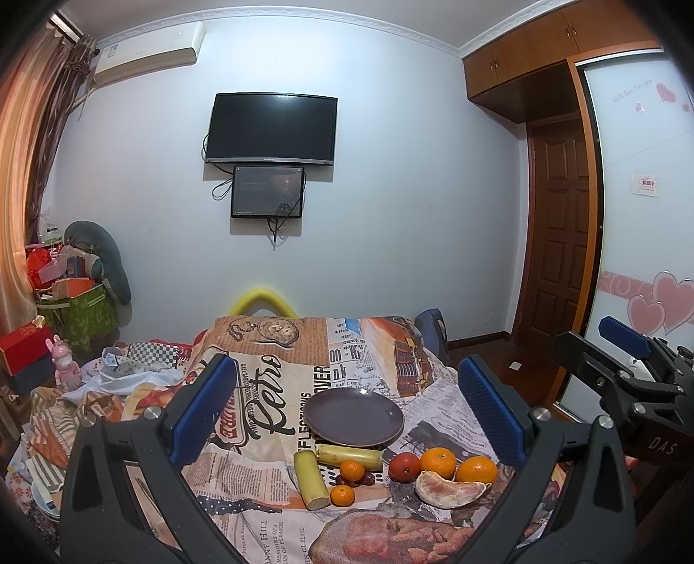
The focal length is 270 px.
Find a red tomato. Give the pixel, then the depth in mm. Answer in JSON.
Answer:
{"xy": [404, 467], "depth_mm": 320}

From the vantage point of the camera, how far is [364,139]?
4.880 ft

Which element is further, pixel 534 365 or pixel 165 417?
pixel 534 365

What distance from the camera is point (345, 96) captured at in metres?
1.387

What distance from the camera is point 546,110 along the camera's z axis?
1.342 metres

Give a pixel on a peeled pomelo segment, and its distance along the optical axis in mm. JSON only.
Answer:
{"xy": [449, 491], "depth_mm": 271}

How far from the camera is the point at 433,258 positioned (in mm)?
1792

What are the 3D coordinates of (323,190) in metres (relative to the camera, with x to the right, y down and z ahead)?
(-0.144, -0.519, 1.492)

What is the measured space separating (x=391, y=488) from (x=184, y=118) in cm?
184.4

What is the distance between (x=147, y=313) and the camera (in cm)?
132.0

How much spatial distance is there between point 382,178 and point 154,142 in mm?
1460

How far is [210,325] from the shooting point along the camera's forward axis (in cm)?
145.8

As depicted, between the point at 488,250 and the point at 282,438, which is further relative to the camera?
the point at 488,250

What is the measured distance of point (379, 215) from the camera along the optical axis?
63.68 inches

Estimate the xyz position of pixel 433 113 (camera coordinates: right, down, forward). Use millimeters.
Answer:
(611, -1180, 1563)

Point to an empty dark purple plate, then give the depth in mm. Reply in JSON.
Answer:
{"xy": [354, 417], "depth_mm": 479}

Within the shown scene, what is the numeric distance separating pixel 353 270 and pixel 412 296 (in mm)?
478

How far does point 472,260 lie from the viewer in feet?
6.229

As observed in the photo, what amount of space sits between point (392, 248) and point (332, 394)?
50.11 inches

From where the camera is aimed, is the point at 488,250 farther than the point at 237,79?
Yes

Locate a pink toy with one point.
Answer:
[65, 362]

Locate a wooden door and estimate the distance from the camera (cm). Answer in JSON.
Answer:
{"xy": [560, 243], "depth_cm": 159.7}

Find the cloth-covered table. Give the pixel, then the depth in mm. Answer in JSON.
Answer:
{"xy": [269, 378], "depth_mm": 576}
